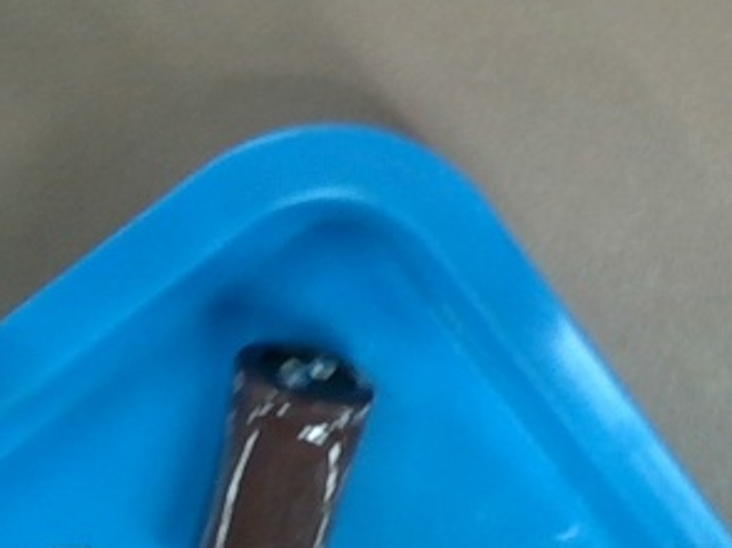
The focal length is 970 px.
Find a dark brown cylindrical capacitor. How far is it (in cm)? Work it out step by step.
Pixel: (302, 402)
Opposite edges: (217, 489), (331, 516)
Apparent span = √((331 − 217)² + (516 − 489)²) = 117 px
Actual span ≈ 2.3 cm
Depth = focal length × actual span ÷ apparent span = 970 × 2.3 ÷ 117 = 19.1 cm
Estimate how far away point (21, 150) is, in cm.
19.9
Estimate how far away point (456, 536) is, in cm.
22.8
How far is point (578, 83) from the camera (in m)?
0.207
